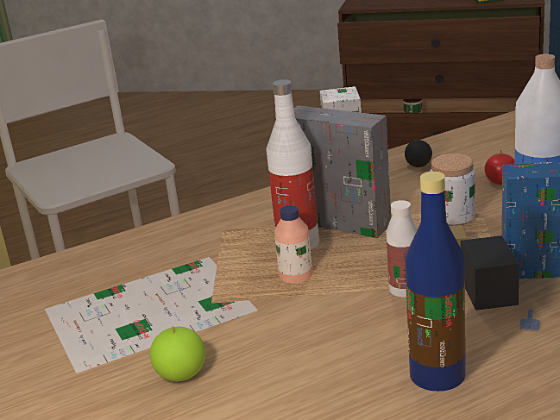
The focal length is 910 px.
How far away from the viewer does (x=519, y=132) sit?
1.50 metres

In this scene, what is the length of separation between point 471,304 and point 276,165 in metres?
0.39

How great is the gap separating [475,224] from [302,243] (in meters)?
0.35

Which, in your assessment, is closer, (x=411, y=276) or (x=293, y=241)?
(x=411, y=276)

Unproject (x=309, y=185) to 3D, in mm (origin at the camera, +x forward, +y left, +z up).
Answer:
(1559, -50, 41)

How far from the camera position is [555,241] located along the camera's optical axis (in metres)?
1.42

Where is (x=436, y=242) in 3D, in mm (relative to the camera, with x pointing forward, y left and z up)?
(1141, -195, -41)

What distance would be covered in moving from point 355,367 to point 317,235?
375 mm

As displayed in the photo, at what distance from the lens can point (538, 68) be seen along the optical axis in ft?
4.78

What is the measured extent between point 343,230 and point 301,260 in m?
0.18

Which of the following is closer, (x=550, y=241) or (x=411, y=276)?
(x=411, y=276)

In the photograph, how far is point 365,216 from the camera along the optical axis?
1613 mm

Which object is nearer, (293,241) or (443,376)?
(443,376)

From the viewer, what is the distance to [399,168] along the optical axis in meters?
1.88

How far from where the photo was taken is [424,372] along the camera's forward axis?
1.22 m

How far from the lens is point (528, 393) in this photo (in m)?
1.20

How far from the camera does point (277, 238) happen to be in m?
1.49

